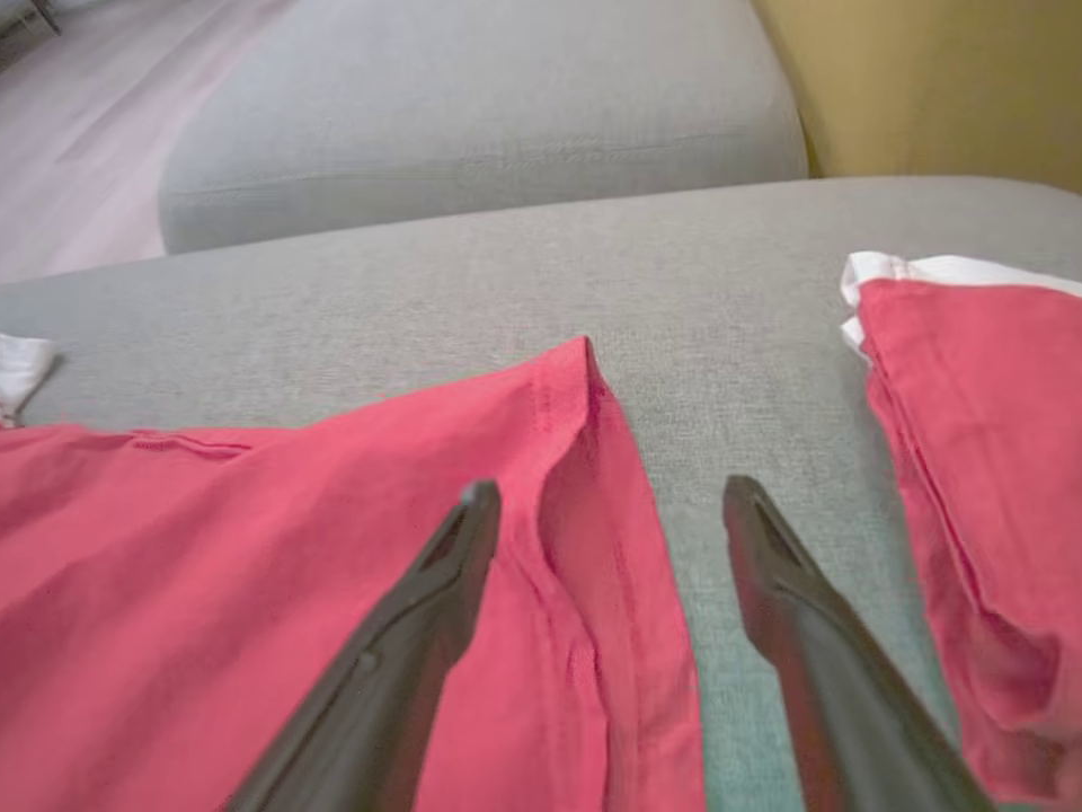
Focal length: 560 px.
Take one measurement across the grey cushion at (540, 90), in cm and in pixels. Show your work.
Physical size ≈ 50.2 cm
Edge pixels: (183, 133), (775, 62)
Size in pixels = √((775 - 183)² + (133 - 62)²) = 596 px
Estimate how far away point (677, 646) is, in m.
0.149
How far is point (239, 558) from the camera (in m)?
0.158
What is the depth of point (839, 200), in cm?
28.5
